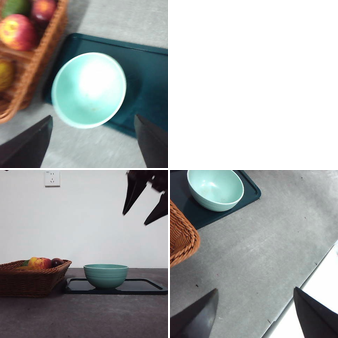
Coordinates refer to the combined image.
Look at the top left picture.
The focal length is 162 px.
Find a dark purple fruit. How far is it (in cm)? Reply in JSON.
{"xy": [43, 8], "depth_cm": 32.1}
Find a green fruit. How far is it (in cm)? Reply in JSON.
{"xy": [17, 4], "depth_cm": 35.0}
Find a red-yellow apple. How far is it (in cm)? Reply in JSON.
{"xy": [16, 31], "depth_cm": 31.8}
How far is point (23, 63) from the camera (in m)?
0.374
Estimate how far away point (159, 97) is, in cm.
27.2
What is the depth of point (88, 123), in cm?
24.3
